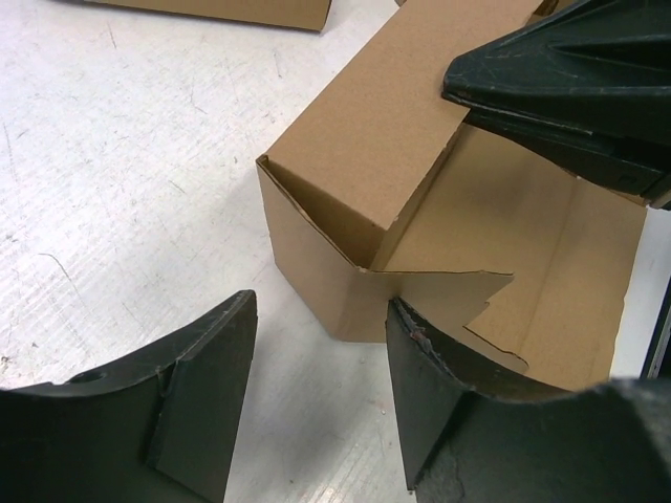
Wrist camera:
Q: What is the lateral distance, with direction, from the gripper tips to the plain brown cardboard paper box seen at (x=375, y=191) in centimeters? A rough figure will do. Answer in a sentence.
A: The TCP must translate sideways to align with the plain brown cardboard paper box seen at (x=375, y=191), by 2 centimetres to the right.
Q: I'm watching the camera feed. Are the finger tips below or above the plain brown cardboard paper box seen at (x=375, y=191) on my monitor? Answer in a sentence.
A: The finger tips appear below the plain brown cardboard paper box seen at (x=375, y=191) in the image.
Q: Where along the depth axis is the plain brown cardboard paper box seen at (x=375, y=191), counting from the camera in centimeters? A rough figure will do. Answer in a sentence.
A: The plain brown cardboard paper box seen at (x=375, y=191) has a depth from the camera of 13 centimetres.
